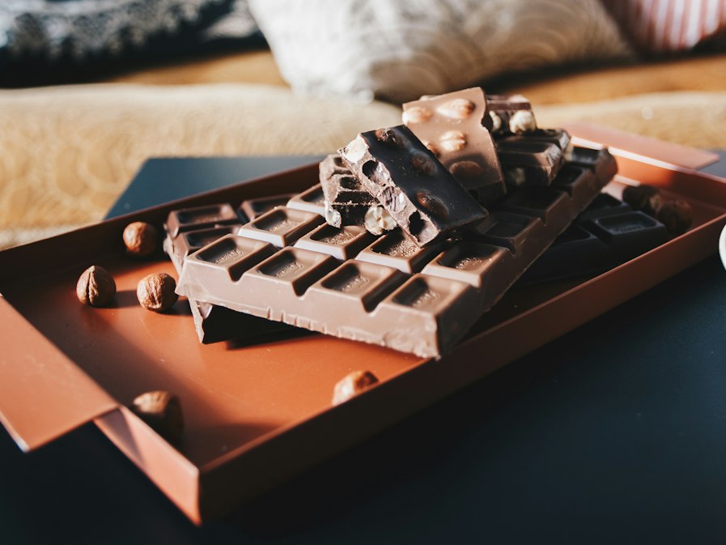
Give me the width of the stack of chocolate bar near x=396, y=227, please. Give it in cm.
Something like 8.3cm.
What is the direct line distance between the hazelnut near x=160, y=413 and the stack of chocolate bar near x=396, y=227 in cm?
roughly 11.4cm
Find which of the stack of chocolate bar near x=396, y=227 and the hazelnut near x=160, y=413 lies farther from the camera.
The stack of chocolate bar is farther.
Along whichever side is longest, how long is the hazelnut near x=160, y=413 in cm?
Around 1.7cm long.
